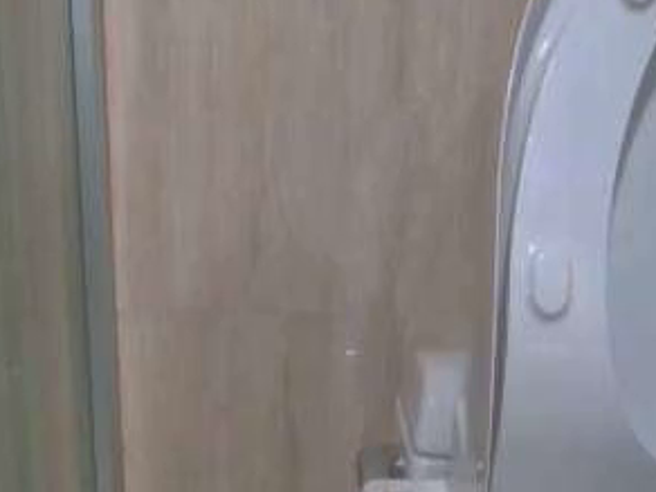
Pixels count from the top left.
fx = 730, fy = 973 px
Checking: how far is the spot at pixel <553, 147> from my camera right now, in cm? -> It's roughly 64.5 centimetres from the lens.
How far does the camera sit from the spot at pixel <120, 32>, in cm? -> The camera is 96.8 centimetres from the spot at pixel <120, 32>.
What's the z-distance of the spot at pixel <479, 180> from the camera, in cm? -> Looks like 96.7 centimetres.
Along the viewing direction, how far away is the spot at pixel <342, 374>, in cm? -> It's roughly 102.3 centimetres from the lens.
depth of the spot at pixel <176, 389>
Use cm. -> Looks like 103.1 centimetres.
